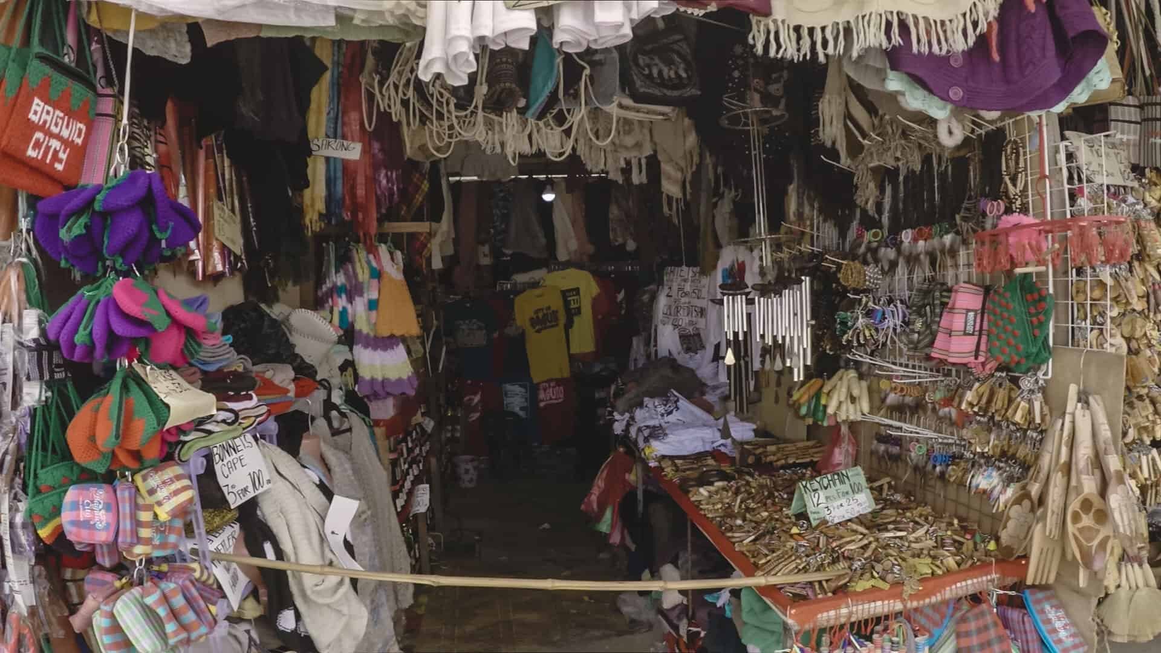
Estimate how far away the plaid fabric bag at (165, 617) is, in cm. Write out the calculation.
Edges: (143, 584), (180, 645)
True span ≈ 20.9 cm
Span in the image = √((180 - 143)² + (645 - 584)²) = 71 px
Focal length ≈ 750 px
Distance = focal length × true span / span in the image = 750 × 20.9 / 71 = 220.8 cm
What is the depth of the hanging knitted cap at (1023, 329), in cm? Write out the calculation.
Edges: (1021, 273), (1016, 373)
True span ≈ 37.1 cm
Span in the image = √((1021 - 1016)² + (373 - 273)²) = 100 px
Distance = focal length × true span / span in the image = 750 × 37.1 / 100 = 278.2 cm
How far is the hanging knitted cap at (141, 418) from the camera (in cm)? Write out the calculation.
Edges: (133, 368), (122, 467)
True span ≈ 27.1 cm
Span in the image = √((133 - 122)² + (467 - 368)²) = 100 px
Distance = focal length × true span / span in the image = 750 × 27.1 / 100 = 203.2 cm
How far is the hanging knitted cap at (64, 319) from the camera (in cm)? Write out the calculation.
Edges: (84, 292), (47, 338)
True span ≈ 15.4 cm
Span in the image = √((84 - 47)² + (338 - 292)²) = 59 px
Distance = focal length × true span / span in the image = 750 × 15.4 / 59 = 195.8 cm
